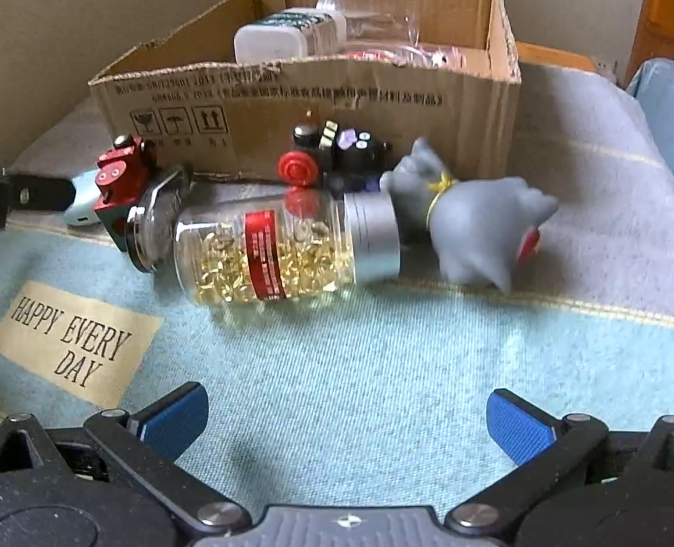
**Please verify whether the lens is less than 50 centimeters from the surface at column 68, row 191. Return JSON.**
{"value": true}

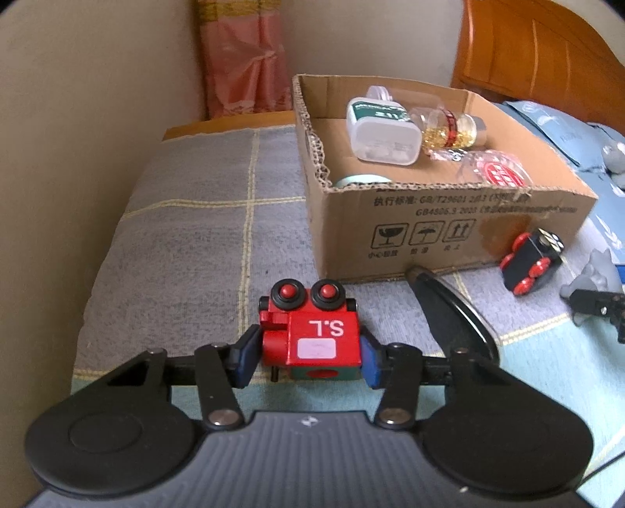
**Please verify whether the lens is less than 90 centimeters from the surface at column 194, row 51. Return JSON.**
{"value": true}

